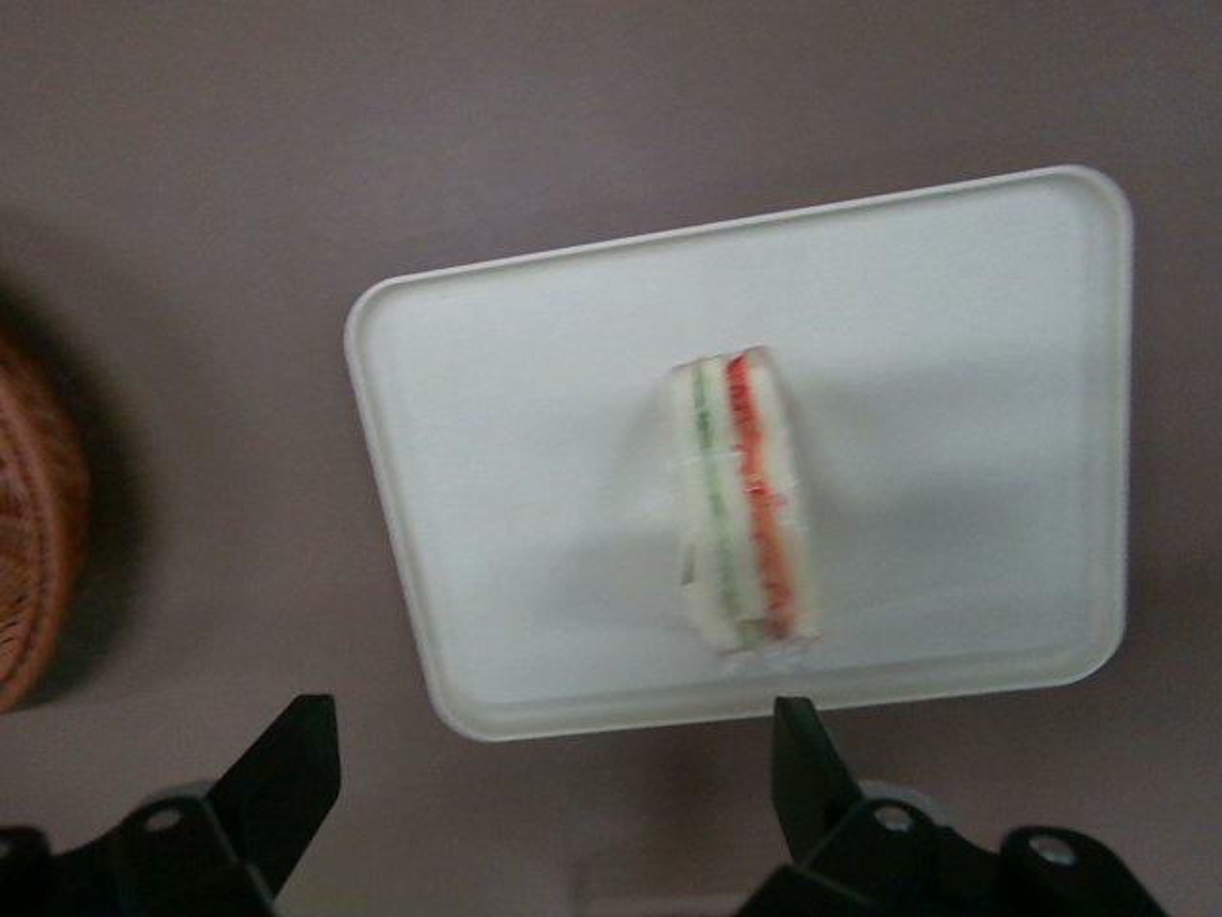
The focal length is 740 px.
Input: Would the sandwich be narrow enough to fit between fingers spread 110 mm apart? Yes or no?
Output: yes
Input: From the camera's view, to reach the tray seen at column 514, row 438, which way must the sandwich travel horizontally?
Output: left
